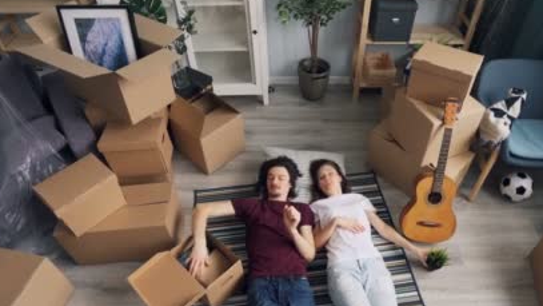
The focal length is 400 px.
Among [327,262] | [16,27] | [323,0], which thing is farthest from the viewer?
[16,27]

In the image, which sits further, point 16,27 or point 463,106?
point 16,27

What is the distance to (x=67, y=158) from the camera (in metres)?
2.18

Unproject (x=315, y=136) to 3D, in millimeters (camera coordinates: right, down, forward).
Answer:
(305, -105, 2682)

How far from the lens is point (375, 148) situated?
2309 mm

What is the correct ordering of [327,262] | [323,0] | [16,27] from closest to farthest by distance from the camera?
[327,262] < [323,0] < [16,27]

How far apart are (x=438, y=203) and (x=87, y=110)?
1.89 metres

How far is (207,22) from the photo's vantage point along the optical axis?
2813 millimetres

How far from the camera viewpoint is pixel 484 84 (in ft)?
6.79

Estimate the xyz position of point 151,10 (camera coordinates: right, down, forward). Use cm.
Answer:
(-69, -83, 241)

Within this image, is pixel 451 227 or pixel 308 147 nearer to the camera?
pixel 451 227

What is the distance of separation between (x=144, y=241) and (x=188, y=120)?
762mm

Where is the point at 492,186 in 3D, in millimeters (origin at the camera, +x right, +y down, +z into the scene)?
(1333, 201, 2282)

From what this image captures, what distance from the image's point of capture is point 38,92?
2234 millimetres

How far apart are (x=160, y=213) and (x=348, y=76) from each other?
1856 mm

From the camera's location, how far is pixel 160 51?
190cm

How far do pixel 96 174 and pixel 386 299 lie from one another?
139 cm

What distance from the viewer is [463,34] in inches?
103

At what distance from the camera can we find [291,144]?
263cm

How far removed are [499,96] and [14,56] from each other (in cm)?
259

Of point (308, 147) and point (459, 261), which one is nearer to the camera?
point (459, 261)

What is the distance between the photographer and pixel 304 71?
9.36 ft

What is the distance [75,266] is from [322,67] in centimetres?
199
